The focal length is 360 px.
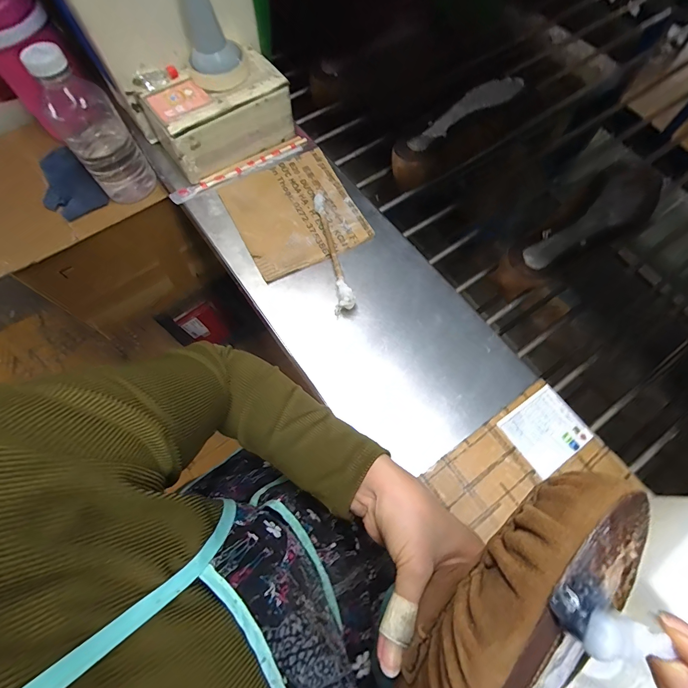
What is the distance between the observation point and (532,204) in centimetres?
108.9

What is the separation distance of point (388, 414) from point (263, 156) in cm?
46.0

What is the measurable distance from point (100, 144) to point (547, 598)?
77.5 centimetres

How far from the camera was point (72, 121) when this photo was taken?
586mm

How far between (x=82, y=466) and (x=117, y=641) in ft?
0.221

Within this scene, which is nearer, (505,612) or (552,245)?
(505,612)

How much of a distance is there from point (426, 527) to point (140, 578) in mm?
166

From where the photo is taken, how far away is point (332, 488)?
0.280 meters

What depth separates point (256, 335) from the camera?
1.166 m

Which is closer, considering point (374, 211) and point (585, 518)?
point (585, 518)

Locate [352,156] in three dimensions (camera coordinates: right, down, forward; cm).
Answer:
(1.6, -34.5, 66.8)

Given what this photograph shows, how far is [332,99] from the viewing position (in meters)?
0.698

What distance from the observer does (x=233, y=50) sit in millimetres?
526

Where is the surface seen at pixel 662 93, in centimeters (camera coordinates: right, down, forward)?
(78.8, -61.9, 89.8)

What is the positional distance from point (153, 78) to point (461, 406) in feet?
2.075

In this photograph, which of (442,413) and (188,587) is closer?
(188,587)

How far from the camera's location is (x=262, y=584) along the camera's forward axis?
0.207 m

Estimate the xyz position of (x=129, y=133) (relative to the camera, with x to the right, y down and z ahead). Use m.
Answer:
(-0.372, -0.364, 0.628)

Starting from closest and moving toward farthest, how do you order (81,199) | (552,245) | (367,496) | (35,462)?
(35,462) → (367,496) → (552,245) → (81,199)

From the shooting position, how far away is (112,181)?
0.651 m

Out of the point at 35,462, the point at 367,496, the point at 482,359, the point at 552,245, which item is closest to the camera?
the point at 35,462

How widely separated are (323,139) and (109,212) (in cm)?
42.6

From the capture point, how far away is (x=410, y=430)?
0.434 metres
